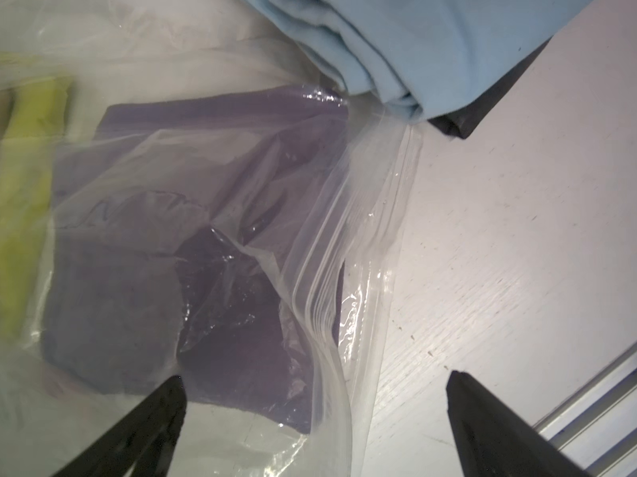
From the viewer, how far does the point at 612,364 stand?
20.7 centimetres

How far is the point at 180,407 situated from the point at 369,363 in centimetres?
17.4

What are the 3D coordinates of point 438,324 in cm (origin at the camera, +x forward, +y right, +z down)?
(22.6, 10.1, 6.8)

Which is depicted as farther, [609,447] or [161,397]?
[609,447]

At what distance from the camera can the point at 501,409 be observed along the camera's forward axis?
2.95 inches

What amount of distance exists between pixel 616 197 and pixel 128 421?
32.7 centimetres

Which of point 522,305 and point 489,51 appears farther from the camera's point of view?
point 522,305

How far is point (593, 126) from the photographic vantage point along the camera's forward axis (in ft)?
0.70

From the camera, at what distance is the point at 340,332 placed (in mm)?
236

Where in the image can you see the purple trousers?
(141, 256)

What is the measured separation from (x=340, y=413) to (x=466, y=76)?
10.14 inches

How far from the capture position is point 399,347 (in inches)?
9.06

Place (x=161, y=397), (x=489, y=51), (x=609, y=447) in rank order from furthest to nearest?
(x=609, y=447) → (x=489, y=51) → (x=161, y=397)

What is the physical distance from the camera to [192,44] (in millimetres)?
269

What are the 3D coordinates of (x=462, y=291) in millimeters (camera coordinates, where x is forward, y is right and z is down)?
(224, 121, 41)

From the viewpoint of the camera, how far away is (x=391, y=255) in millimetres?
233

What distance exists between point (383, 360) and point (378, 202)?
12.8cm

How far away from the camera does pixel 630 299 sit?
206 millimetres
